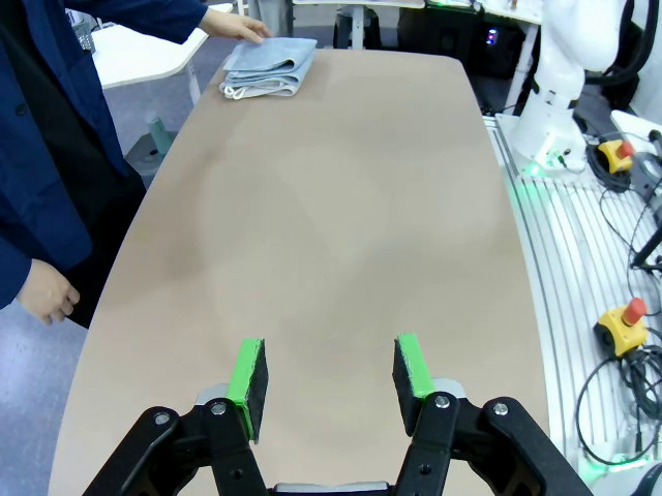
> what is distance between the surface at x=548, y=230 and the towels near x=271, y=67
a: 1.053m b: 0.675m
b
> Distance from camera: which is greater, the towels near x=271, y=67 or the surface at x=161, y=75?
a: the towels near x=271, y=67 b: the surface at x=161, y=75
b
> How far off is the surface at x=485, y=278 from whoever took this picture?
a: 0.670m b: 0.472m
b
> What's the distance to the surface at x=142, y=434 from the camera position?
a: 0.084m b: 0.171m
a
